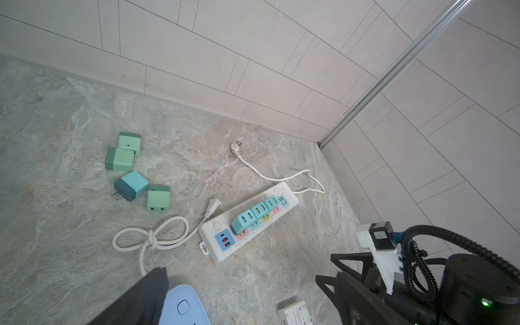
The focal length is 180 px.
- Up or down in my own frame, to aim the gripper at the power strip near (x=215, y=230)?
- down
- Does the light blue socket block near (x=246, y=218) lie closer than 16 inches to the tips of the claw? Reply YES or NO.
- YES
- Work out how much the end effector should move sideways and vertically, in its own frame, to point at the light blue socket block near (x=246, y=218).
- 0.5 inches to the left, then 6.3 inches down
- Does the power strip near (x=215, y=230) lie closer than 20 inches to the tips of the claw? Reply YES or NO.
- YES
